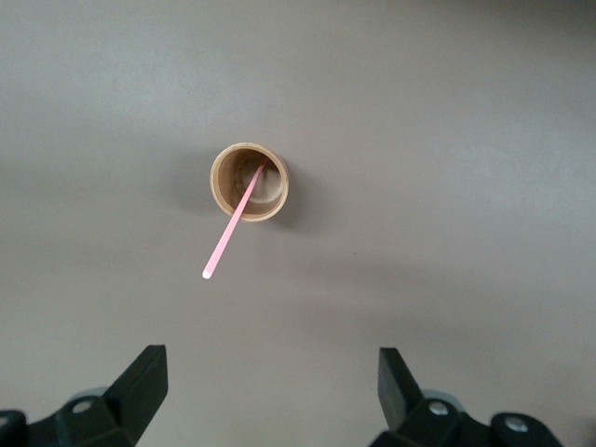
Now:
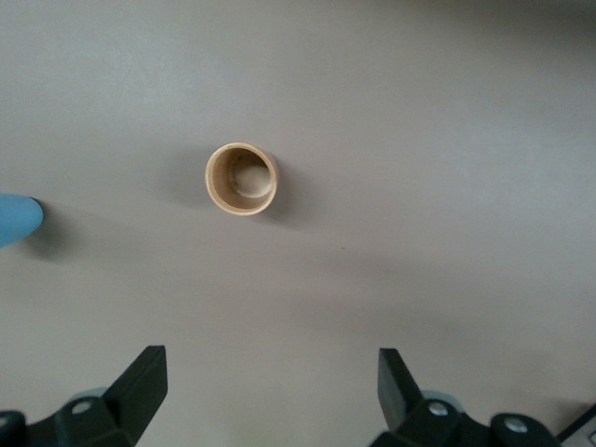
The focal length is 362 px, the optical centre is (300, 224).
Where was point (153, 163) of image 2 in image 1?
[153, 165]
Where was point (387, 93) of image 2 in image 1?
[404, 89]
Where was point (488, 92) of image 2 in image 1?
[513, 87]
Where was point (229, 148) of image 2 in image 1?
[235, 149]
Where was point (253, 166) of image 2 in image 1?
[262, 169]
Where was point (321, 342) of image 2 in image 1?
[334, 355]
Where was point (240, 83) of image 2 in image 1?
[246, 79]
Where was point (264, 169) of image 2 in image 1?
[274, 171]
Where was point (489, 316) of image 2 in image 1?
[513, 326]
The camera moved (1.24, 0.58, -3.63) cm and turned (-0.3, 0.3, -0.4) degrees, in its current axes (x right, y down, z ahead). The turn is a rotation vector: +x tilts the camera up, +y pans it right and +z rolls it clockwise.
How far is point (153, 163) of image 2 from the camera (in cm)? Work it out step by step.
In image 1: (153, 165)
Lens distortion: small
Corrected for the turn = (153, 165) rotated by (0.3, -0.3, 0.4) degrees = (151, 162)
Parallax in x = 151 - 153 = -2 px, too small to triangulate
Estimated depth ~ 52.2 cm
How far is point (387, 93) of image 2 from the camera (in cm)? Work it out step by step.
In image 1: (404, 89)
Lens distortion: small
Corrected for the turn = (404, 89) rotated by (0.3, -0.3, 0.4) degrees = (403, 88)
Parallax in x = 403 - 387 = 16 px
Pixels from centre = 403 - 300 = 103 px
Depth = (focal length * move right - pixels from centre * move ahead) / parallax = (362 * 1.24 - 103 * (-3.63)) / 16 = (448.88 - (-373.89)) / 16 = 822.77 / 16 = 51.4 cm
